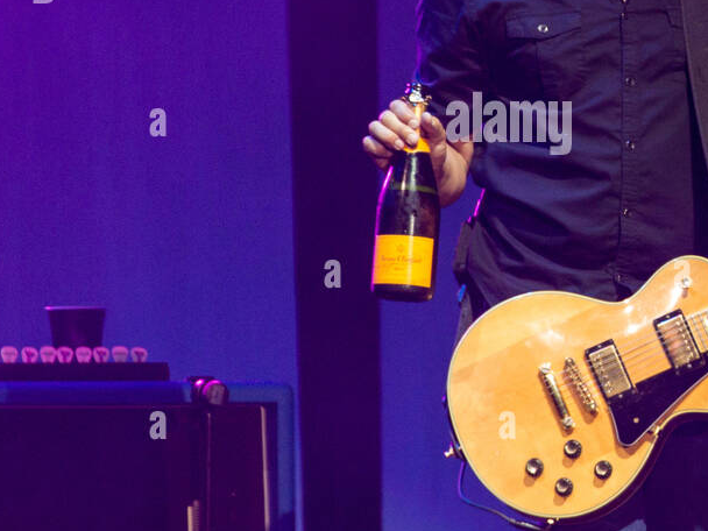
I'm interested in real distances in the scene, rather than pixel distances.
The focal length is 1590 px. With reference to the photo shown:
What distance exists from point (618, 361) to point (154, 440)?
1.00 meters

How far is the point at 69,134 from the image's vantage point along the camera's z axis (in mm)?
4279

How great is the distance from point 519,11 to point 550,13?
63 millimetres

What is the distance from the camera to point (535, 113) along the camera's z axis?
126 inches

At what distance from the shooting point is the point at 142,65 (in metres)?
4.25

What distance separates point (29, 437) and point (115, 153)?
1.10 meters

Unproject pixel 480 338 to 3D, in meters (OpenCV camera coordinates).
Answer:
(0.24, 0.14, 3.09)

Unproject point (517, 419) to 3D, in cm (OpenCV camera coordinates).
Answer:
(31, 30, 307)

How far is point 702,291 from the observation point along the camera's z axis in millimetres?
3064

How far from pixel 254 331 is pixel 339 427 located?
0.34 metres

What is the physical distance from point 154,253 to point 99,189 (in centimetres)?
22

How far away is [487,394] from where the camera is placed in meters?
3.08

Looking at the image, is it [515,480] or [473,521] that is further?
[473,521]

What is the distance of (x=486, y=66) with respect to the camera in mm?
3282

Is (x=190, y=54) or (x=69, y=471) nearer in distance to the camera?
(x=69, y=471)

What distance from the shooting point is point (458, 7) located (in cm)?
327

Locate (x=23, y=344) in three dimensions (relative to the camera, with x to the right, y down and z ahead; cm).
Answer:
(-87, 20, 432)

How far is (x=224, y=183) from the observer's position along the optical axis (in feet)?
13.9

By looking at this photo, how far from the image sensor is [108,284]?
4.27 m

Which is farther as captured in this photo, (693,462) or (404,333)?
(404,333)

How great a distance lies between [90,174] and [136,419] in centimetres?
108
